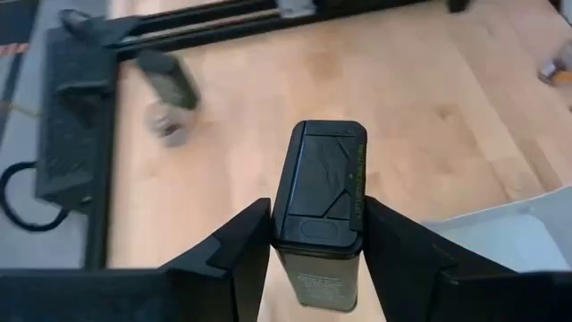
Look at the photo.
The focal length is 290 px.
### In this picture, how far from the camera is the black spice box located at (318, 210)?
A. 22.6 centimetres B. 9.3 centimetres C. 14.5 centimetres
B.

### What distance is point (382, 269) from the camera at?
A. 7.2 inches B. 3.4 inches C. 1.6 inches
B.

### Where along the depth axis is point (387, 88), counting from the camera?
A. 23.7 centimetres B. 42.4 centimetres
B.

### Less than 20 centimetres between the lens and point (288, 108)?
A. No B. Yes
A.

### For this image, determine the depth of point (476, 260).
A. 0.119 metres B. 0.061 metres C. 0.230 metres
B.

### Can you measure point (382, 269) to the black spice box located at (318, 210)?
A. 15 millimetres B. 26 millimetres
B.

